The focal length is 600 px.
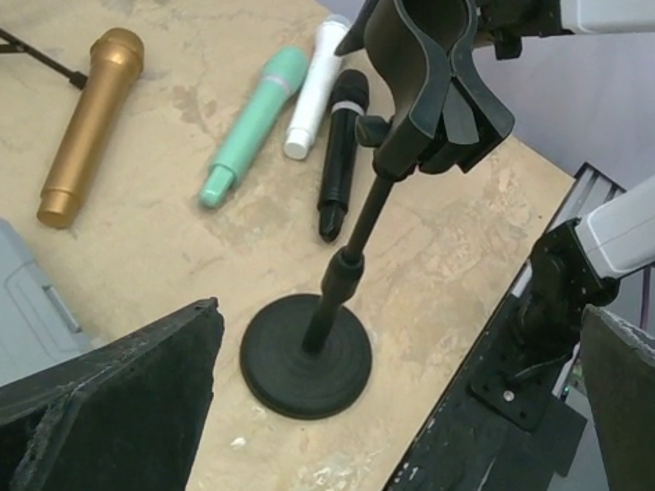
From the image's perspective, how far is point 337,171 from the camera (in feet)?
2.002

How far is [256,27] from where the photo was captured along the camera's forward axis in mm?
770

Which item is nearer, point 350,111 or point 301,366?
point 301,366

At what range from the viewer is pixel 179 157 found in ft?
2.022

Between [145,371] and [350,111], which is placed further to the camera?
[350,111]

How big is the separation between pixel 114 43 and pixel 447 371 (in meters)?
0.454

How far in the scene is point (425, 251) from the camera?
615 mm

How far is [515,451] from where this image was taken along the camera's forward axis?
494 millimetres

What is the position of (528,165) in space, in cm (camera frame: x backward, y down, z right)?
(-73.6, -10.3, 25.8)

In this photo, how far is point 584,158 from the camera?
2.469 ft

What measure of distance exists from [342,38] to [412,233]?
24.0cm

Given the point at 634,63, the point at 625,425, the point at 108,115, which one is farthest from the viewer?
the point at 634,63

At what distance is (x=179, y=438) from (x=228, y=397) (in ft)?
1.211

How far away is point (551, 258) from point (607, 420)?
0.376 m

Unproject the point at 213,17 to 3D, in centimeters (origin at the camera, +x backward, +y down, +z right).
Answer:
(-76.2, -28.4, -13.9)

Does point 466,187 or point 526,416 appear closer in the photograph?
point 526,416

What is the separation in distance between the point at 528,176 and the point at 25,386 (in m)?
0.699

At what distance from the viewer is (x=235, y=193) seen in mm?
605

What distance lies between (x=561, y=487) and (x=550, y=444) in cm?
3.5

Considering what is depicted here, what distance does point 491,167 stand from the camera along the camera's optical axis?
716 mm

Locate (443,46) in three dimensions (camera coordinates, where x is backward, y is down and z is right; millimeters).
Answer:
(-269, -93, 54)

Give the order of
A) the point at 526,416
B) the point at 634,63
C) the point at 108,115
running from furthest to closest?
the point at 634,63 → the point at 108,115 → the point at 526,416

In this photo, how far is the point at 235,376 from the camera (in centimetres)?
49.7
